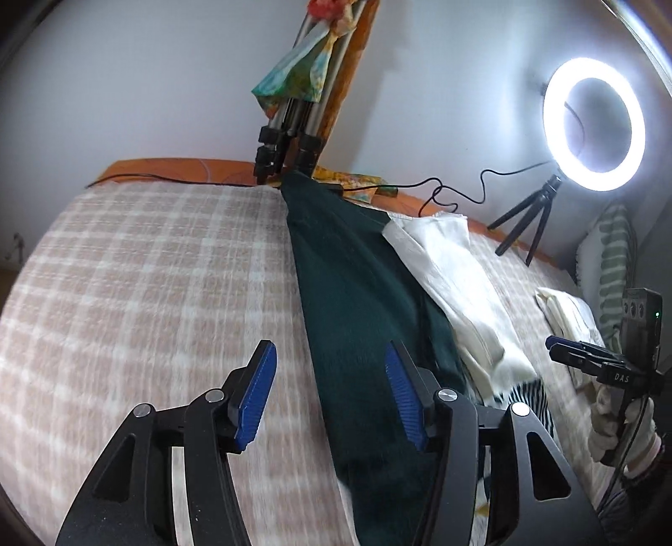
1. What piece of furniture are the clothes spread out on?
Bed
2. Say how far the spot at (290,138) is from the checked bed cover at (147,285). In mm, please.
225 mm.
3. What's the z-distance of the point at (371,423) from the camera in mm?
135 mm.
4. Which is the far one, the spot at (290,138) or the checked bed cover at (147,285)?
The spot at (290,138).
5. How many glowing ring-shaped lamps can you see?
Just one
6. Looking at this photo, would you say the dark green garment at (361,302) is nearer to the camera than the point at (351,182)? Return a boolean.
True
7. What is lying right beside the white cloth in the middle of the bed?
A dark green piece of fabric is lying next to the white cloth.
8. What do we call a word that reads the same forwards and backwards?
A word that reads the same in both directions is called a palindrome.
